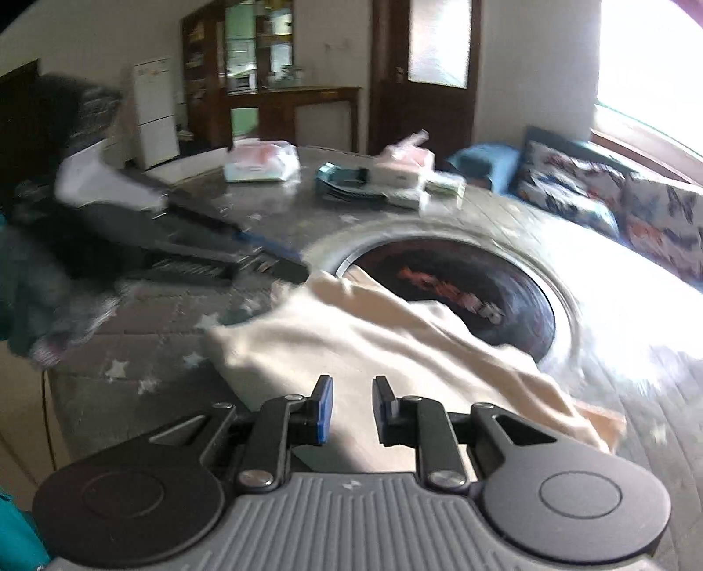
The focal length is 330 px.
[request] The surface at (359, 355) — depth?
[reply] 7.7 inches
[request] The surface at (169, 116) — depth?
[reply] 125.5 inches
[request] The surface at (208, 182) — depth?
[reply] 23.0 inches
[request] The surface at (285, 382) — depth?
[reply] 6.8 inches
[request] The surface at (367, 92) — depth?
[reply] 87.0 inches
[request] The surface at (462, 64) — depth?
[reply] 74.7 inches
